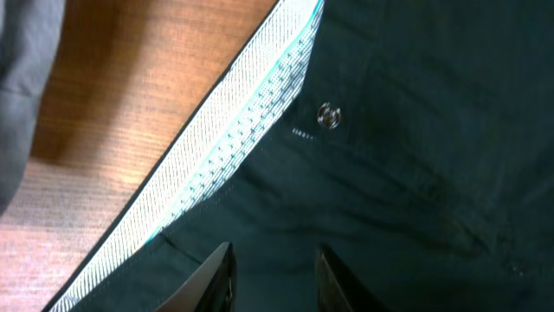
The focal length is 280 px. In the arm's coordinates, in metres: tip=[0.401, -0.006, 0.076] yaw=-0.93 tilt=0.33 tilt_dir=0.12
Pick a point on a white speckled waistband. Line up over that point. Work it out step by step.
White speckled waistband: at (235, 147)
Going straight down, the gripper lands at: (253, 185)
Gap right in the image ≈ -0.011 m
Gap up in the image ≈ 0.025 m
Image right, in the arm's axes = (cos(yaw), sin(yaw)) = (cos(-0.93), sin(-0.93)) = (0.598, -0.802)
Image up, in the arm's axes = (-sin(yaw), cos(yaw)) = (0.802, 0.598)
Move = gap right · image right + gap up · image up = -0.011 · (0.598, -0.802) + 0.025 · (0.802, 0.598) = (0.013, 0.024) m
Target = tip + move = (0.401, -0.006) + (0.013, 0.024) = (0.414, 0.018) m
Length of the move = √(0.013² + 0.024²) = 0.027 m
Already lined up (within 0.02 m)? 0.027 ≥ 0.02, so no
